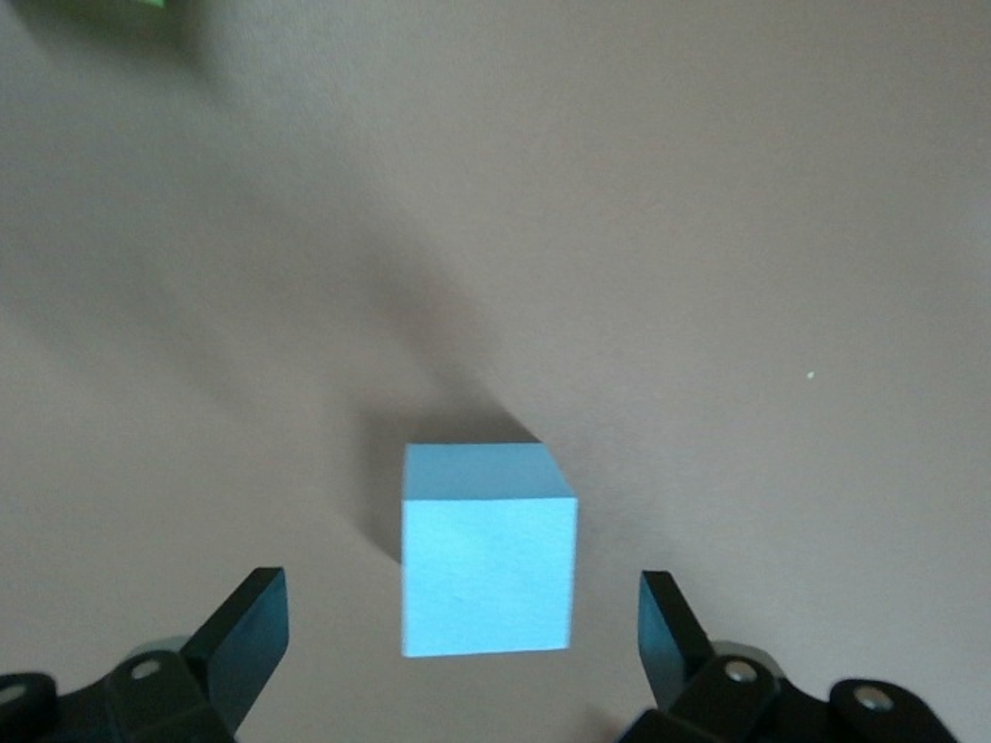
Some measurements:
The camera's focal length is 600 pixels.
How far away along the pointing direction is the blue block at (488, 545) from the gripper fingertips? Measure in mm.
40
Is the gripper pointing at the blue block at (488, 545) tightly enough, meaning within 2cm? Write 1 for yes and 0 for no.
1
